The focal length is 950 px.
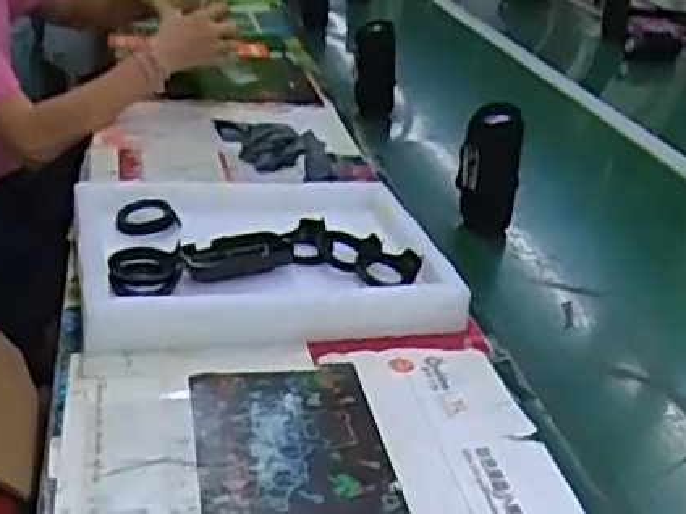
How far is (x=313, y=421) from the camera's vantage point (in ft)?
2.513

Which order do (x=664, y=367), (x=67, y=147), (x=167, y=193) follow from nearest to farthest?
1. (x=167, y=193)
2. (x=67, y=147)
3. (x=664, y=367)

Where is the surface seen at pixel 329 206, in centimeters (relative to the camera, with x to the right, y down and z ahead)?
(-1.6, -5.8, 108.3)

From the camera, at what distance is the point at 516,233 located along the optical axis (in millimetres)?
1200

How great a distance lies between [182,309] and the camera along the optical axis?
841 millimetres

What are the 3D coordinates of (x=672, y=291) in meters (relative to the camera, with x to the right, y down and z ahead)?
(0.515, 0.054, 1.466)

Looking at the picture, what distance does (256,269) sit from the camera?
955mm

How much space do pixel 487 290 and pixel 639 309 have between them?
390mm

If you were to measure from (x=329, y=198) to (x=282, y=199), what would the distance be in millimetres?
54

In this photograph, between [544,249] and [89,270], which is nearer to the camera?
[89,270]

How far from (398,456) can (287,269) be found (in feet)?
0.947

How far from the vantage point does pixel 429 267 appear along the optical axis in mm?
947

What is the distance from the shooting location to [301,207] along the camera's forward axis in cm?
108.4

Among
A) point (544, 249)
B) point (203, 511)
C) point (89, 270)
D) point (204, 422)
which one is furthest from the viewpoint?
point (544, 249)

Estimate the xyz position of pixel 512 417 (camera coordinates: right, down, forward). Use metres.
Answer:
(0.141, 0.135, 0.789)

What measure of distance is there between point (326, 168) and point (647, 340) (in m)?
0.607

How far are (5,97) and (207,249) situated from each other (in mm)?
505

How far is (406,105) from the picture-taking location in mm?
2714

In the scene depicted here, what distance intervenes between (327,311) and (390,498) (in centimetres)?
23.9

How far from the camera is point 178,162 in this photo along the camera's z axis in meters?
1.392

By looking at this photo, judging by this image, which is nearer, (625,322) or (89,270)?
(89,270)

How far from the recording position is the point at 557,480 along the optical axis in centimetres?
71.3

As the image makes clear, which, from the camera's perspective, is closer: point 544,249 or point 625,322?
point 544,249
